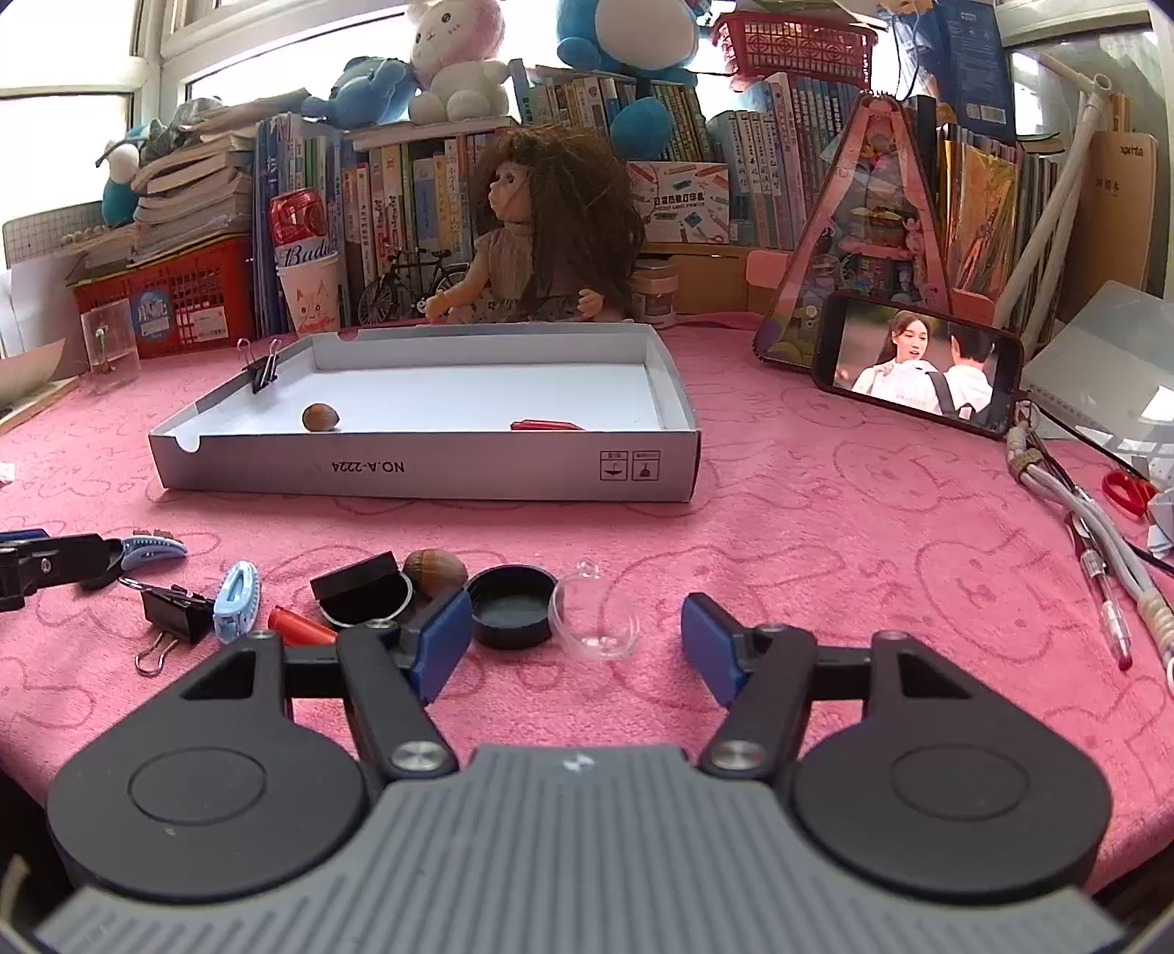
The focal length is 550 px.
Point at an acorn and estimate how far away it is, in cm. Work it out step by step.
Pixel: (434, 571)
Opposite edges: (410, 578), (460, 560)
Size in pixels = sqrt((460 - 410)^2 + (578 - 560)^2) = 53 px
Actual size: about 1.9 cm
Depth = focal length * actual size / size in pixels = 550 * 1.9 / 53 = 19.7 cm
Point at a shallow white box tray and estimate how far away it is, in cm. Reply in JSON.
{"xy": [425, 402], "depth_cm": 37.0}
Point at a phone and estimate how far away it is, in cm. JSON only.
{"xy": [943, 369], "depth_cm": 33.7}
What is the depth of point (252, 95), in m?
0.667
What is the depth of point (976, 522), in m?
0.225
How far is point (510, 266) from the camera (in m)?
0.534
